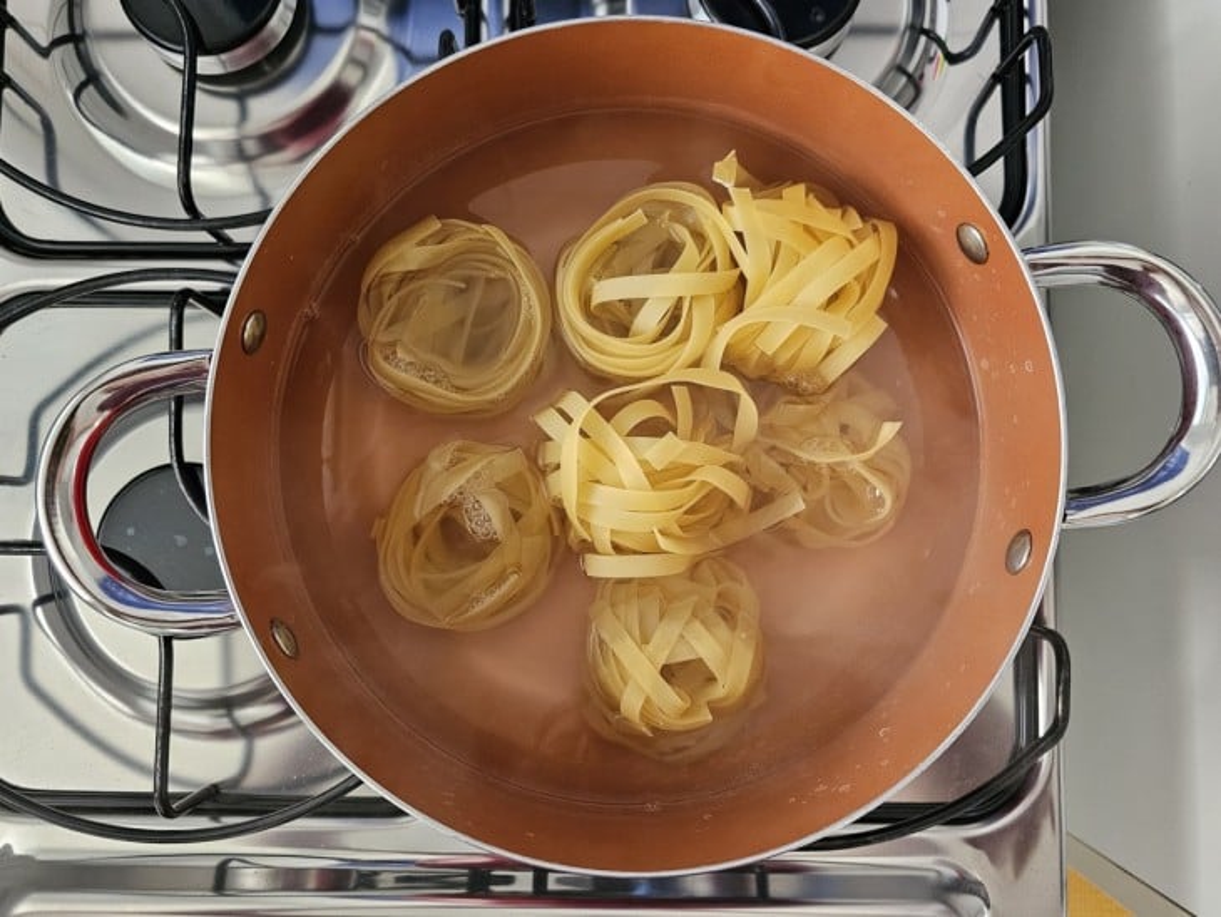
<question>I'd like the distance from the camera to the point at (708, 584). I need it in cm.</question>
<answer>51 centimeters</answer>
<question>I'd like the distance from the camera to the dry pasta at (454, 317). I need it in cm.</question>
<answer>51 centimeters</answer>
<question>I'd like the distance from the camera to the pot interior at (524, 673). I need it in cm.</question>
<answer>51 centimeters</answer>
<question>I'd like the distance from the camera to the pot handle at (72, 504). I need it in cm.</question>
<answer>43 centimeters</answer>
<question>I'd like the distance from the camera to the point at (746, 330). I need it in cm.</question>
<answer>50 centimeters</answer>
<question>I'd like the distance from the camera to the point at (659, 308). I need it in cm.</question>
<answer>50 centimeters</answer>
